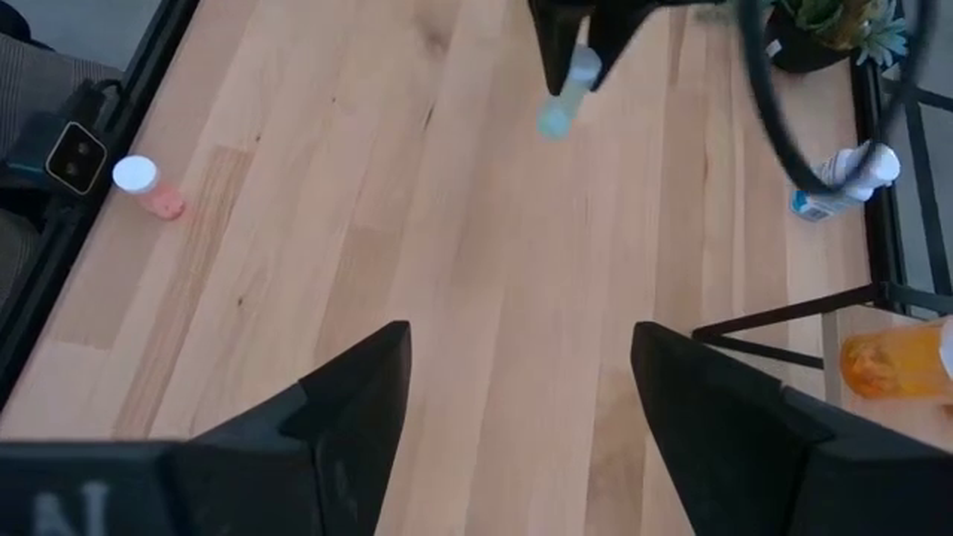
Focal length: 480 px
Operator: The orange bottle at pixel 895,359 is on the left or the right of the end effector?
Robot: right
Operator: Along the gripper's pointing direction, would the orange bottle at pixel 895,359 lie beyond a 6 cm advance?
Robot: yes
